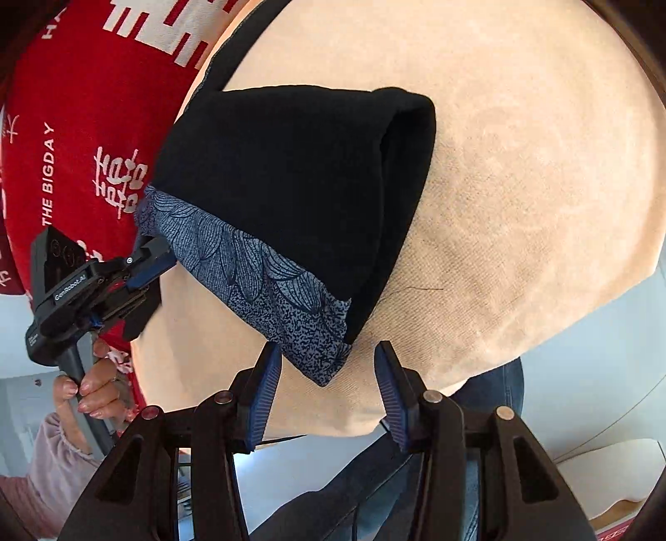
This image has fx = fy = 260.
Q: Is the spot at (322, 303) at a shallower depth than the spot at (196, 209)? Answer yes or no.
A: Yes.
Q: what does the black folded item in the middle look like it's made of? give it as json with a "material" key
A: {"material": "fabric"}
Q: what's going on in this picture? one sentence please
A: a folded dark cloth with a patterned section lies on a beige padded surface in front of a black gripper, with red printed fabric and a person's hand holding another device off to the left.
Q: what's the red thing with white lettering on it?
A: it's a piece of red fabric printed with white characters and english words.
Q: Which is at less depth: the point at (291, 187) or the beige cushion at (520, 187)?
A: The beige cushion.
